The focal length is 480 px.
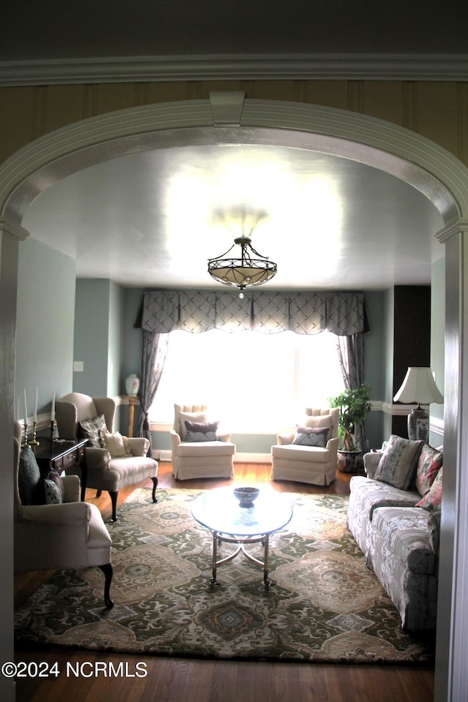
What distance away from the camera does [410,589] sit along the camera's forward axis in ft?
9.00

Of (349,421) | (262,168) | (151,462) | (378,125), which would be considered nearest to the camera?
(378,125)

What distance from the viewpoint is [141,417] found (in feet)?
24.1

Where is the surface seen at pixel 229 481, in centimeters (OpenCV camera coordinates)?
(-5, 169, 625)

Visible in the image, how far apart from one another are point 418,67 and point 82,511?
9.20ft

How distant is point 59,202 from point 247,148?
1.58 m

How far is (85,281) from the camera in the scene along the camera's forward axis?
668 cm

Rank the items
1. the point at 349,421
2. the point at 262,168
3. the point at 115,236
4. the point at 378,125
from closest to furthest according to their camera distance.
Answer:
the point at 378,125 → the point at 262,168 → the point at 115,236 → the point at 349,421

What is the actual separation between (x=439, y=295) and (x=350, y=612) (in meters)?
3.08

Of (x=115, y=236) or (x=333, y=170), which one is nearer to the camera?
(x=333, y=170)

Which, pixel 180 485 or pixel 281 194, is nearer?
pixel 281 194

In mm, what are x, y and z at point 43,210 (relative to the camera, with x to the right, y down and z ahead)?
(-1414, -1039, 3572)

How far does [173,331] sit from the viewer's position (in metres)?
7.52

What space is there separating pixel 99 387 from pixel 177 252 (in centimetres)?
256

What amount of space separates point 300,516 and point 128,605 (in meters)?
2.28

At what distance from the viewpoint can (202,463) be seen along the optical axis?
245 inches

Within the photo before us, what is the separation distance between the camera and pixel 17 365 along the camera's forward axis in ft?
13.6

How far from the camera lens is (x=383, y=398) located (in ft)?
23.8

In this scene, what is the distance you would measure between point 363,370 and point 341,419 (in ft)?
3.08

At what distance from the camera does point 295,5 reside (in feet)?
5.04

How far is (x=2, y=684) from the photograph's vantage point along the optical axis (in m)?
1.93

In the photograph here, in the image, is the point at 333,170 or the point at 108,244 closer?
the point at 333,170

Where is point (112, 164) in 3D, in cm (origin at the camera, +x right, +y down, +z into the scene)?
(-68, -104, 267)
